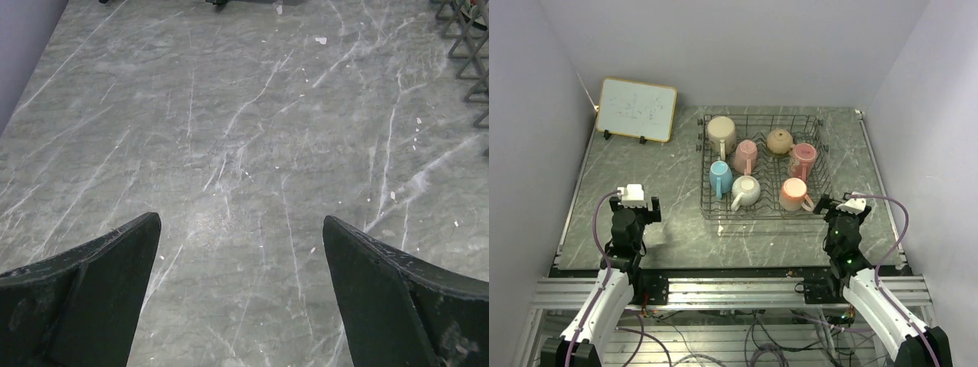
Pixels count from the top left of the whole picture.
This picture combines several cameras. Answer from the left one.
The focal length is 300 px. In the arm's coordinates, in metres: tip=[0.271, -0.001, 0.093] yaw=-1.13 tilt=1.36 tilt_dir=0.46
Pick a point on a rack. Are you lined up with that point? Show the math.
Rack: at (467, 48)
Spot straight below the gripper: (252, 263)
Error right in the picture ≈ 0.222 m
Error up in the picture ≈ 0.217 m
Picture right, in the arm's axes = (cos(yaw), sin(yaw)) = (cos(-1.13), sin(-1.13)) = (0.427, -0.904)
Picture up, in the arm's axes = (-sin(yaw), cos(yaw)) = (0.904, 0.427)
Move = error right · picture right + error up · picture up = 0.222 · (0.427, -0.904) + 0.217 · (0.904, 0.427) = (0.291, -0.108) m
Goal = tip + move = (0.271, -0.001) + (0.291, -0.108) = (0.562, -0.109) m
Length of the move = √(0.291² + (-0.108)²) = 0.310 m
Lined up (within 0.02 m)? 0.310 ≥ 0.02, so no
